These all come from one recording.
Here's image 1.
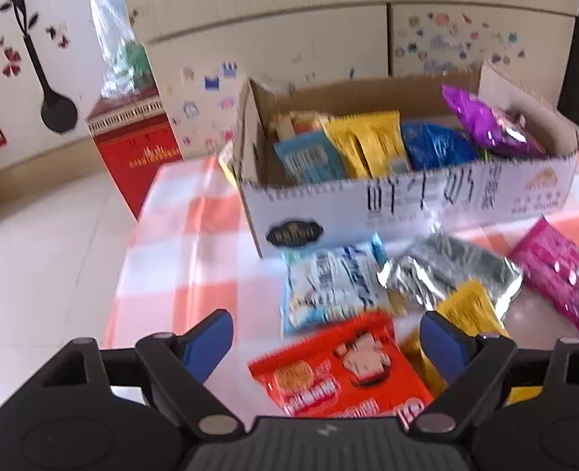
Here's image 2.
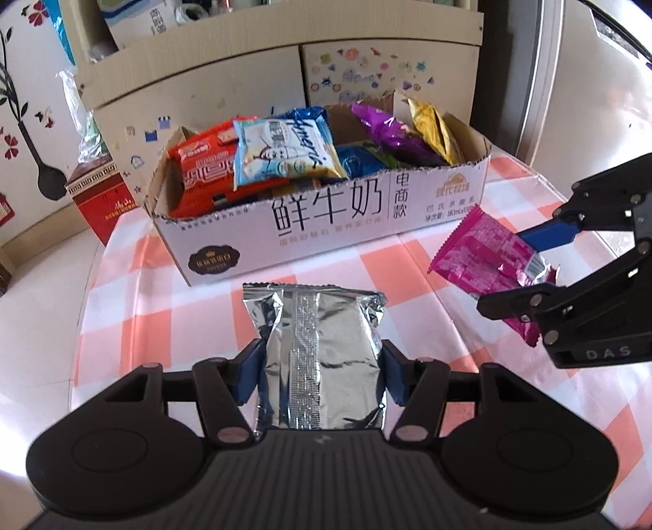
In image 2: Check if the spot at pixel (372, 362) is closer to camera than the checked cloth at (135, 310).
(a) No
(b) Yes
(b)
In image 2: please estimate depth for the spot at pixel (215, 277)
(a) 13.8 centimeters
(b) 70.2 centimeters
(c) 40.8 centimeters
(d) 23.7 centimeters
(d)
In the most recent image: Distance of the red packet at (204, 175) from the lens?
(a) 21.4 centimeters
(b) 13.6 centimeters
(a)
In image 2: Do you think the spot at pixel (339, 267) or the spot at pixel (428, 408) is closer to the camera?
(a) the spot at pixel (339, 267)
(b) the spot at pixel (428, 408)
(b)
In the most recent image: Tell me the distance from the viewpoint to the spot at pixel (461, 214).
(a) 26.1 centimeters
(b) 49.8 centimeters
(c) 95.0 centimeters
(a)
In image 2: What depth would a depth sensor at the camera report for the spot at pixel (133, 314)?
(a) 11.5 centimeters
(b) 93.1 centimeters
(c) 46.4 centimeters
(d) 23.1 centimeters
(d)
